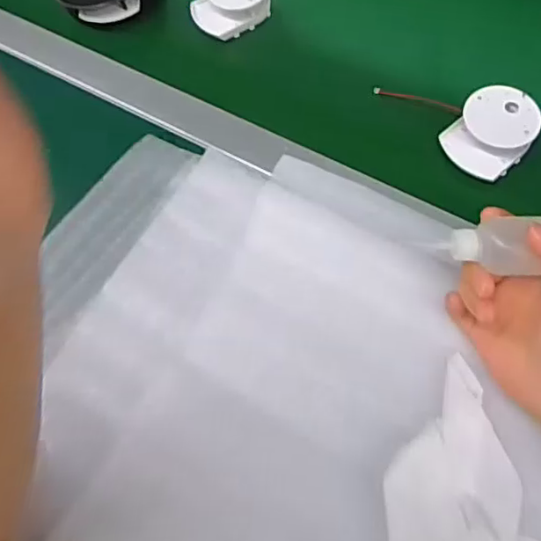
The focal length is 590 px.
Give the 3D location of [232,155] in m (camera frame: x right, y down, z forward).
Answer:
(-0.031, -0.102, 0.504)

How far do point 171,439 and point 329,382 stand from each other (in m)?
0.11

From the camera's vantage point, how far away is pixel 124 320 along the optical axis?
1.516ft

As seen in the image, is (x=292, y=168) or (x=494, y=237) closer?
(x=494, y=237)

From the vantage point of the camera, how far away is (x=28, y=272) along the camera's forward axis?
0.772 ft

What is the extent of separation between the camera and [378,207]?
0.46 m

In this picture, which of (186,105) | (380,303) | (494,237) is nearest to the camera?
(494,237)

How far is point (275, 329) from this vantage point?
0.44 m

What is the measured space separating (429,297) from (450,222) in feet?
0.20

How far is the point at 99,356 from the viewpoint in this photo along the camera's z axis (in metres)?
0.46

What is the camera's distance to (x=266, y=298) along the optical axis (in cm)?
44.6

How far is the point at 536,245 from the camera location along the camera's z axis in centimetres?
34.3

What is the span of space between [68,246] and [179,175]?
101 millimetres

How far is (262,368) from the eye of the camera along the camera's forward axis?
434 millimetres

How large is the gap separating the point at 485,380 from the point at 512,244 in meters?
0.10

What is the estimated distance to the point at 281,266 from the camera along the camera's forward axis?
45.2cm

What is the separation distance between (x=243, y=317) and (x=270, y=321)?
0.81 inches

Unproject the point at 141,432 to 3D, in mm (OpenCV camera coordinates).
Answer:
(-81, 99, 440)

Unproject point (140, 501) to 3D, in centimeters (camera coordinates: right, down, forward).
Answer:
(-7.6, 13.5, 42.7)

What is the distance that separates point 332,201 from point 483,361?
0.16m

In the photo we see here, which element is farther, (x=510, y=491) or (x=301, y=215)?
(x=301, y=215)

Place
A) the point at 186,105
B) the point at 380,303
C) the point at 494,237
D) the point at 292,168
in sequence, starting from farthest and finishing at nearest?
the point at 186,105, the point at 292,168, the point at 380,303, the point at 494,237
